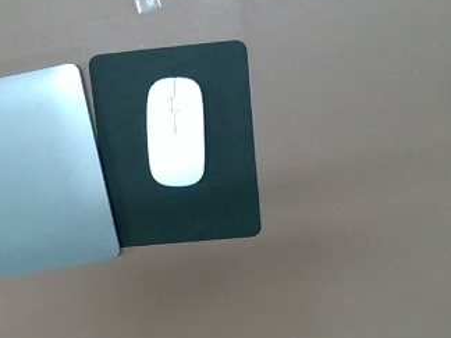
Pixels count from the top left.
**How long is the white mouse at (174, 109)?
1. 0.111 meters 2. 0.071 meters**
1. 0.111 meters

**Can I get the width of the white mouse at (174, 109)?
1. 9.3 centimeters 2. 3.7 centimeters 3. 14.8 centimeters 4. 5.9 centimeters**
4. 5.9 centimeters

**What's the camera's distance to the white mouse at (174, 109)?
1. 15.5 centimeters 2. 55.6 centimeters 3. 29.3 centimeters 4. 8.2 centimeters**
2. 55.6 centimeters

